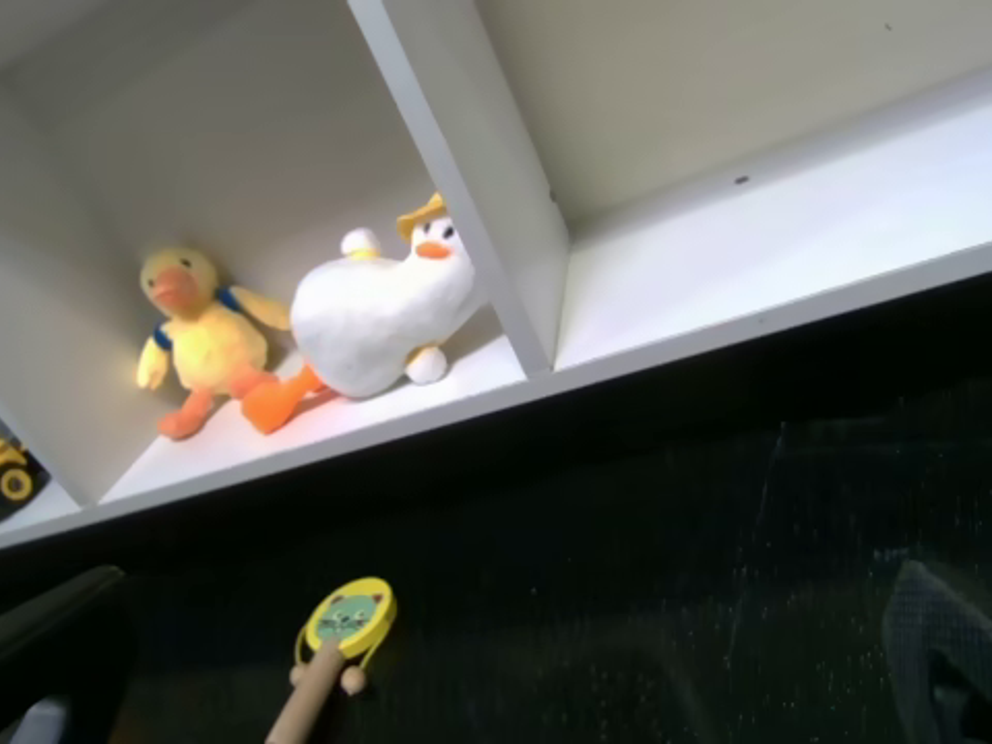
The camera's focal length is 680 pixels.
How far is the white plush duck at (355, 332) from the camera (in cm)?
36.2
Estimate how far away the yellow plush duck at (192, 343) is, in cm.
48.4
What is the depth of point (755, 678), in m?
0.244
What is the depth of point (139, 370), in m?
0.478
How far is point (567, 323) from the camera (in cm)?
34.7
